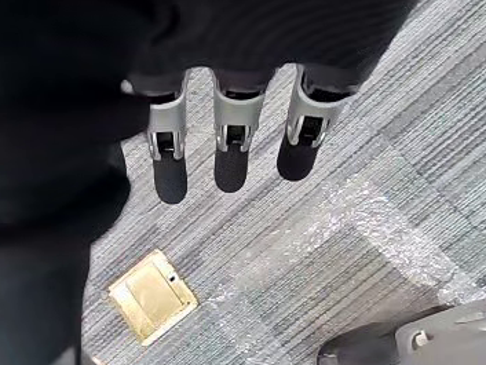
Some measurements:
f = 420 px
### how wide would u say the brass floor plate is
[cm] Roughly is fine. Tell me briefly.
The brass floor plate: about 10cm.

### How far into the scene is the brass floor plate, counting from the camera? [cm] Roughly is fine. Answer in a sentence.
Its depth is about 61cm.

